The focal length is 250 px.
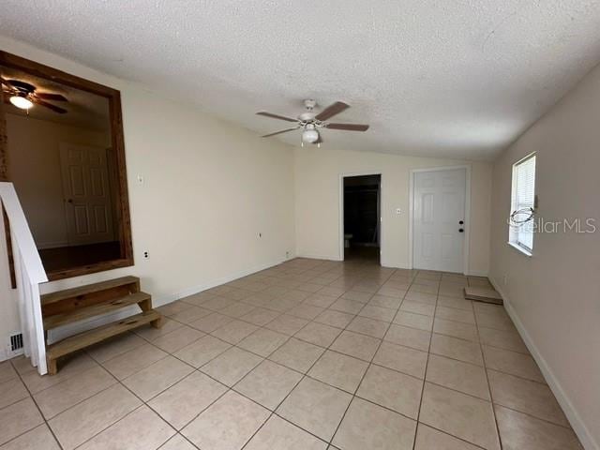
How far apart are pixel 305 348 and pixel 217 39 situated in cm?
257

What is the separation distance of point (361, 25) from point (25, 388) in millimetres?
3333

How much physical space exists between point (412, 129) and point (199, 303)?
353cm

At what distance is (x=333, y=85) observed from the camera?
2.06 meters

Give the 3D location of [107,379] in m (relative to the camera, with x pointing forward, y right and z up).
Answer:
(1.99, -1.52, -1.22)

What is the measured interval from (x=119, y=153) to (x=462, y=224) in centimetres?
542

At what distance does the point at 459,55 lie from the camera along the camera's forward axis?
139cm

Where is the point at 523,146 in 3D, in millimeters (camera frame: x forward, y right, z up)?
(2643, 2341, 820)

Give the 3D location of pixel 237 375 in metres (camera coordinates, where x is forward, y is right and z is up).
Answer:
(2.02, -0.50, -1.20)

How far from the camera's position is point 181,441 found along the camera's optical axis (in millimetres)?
1448

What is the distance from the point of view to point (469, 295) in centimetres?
350

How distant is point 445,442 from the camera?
1.41 metres

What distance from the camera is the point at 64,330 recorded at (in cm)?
255

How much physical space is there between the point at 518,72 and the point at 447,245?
3.86m

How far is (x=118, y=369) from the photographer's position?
211 cm

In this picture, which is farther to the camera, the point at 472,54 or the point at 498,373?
the point at 498,373

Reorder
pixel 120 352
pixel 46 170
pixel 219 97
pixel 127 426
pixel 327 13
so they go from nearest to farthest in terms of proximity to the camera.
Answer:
pixel 327 13
pixel 127 426
pixel 120 352
pixel 219 97
pixel 46 170

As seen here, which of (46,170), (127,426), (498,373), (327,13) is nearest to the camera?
(327,13)

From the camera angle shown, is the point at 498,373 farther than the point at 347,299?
No

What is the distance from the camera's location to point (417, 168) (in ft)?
16.0

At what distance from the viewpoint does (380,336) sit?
2.57m

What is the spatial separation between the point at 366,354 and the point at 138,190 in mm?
3185

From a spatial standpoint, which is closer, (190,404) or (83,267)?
(190,404)
